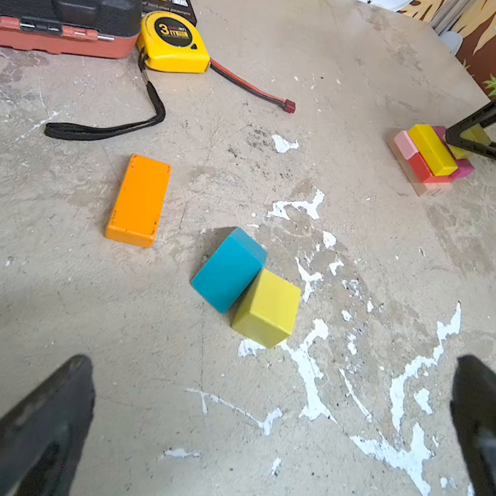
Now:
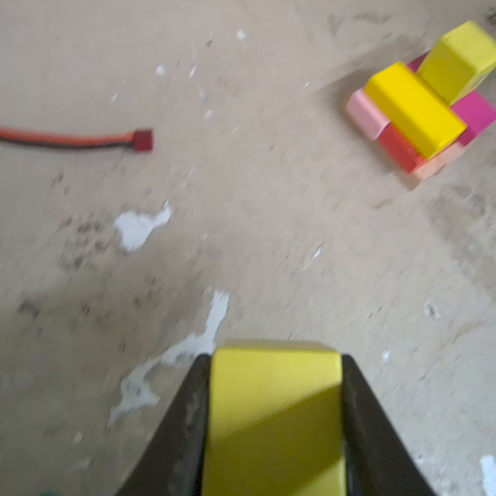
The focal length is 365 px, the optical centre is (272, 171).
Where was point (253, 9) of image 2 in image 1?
[345, 72]
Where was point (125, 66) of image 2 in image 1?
[278, 68]
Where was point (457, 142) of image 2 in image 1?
[450, 178]
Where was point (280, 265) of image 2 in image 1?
[349, 195]
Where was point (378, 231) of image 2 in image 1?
[399, 205]
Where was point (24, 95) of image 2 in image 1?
[229, 58]
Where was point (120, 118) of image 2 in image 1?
[276, 91]
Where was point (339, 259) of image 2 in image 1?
[379, 207]
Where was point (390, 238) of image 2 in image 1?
[405, 211]
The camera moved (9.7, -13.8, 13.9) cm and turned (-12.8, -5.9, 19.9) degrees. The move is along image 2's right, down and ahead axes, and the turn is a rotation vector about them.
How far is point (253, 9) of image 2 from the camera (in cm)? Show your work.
In image 1: (345, 72)
Lens distortion: small, but non-square pixels can throw off triangulation
Estimated depth ≈ 30.7 cm
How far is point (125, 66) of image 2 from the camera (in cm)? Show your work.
In image 1: (278, 68)
Lens distortion: small, but non-square pixels can throw off triangulation
Estimated depth ≈ 25.4 cm
